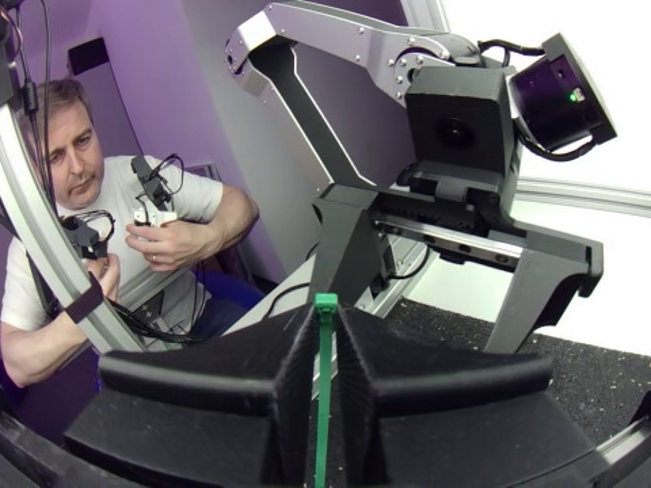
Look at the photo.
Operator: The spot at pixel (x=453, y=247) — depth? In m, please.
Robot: 0.148 m
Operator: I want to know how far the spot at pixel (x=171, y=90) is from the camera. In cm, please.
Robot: 114.7 cm
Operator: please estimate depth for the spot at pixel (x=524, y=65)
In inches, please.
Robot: 16.5 in
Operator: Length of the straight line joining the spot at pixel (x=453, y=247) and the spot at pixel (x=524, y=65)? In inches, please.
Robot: 20.9 in
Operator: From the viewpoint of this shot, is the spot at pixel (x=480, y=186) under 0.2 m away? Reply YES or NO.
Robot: YES
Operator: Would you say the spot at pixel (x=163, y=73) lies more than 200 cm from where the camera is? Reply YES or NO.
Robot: NO
